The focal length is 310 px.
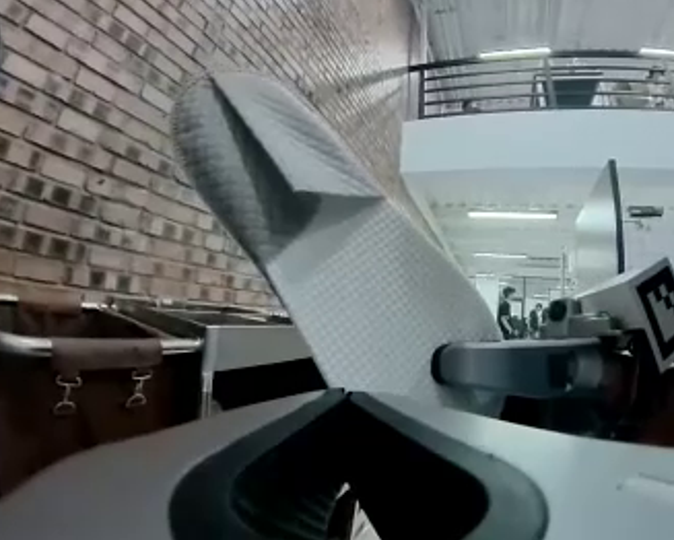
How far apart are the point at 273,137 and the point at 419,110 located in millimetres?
3525

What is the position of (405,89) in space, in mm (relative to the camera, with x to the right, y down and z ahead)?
(768, -2035, 3135)

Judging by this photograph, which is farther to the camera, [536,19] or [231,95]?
[536,19]

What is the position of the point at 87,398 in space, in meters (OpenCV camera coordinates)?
(-0.330, 0.177, 0.340)

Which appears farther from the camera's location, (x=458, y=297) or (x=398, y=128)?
(x=398, y=128)

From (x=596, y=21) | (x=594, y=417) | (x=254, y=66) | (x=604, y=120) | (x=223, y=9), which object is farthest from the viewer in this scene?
(x=596, y=21)

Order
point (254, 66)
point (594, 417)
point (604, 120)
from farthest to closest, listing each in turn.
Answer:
1. point (604, 120)
2. point (254, 66)
3. point (594, 417)

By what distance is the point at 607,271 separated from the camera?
3.700 ft

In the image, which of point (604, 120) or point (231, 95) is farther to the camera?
point (604, 120)

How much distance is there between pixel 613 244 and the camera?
3.454 feet

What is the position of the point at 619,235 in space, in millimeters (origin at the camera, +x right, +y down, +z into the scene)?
(1147, -118, 1000)

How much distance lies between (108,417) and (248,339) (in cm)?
26.9

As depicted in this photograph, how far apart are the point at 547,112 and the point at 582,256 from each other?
1740 millimetres

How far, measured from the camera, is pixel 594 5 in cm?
279.3

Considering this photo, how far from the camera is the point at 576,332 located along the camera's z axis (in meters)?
0.194

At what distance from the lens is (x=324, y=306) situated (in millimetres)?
189

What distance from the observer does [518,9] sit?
3256 mm

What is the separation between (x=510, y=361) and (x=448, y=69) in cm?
396.6

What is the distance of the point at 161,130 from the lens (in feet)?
2.688

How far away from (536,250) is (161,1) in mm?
5990

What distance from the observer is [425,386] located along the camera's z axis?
7.62 inches

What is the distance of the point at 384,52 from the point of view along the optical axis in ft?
8.150

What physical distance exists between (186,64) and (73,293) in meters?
0.780
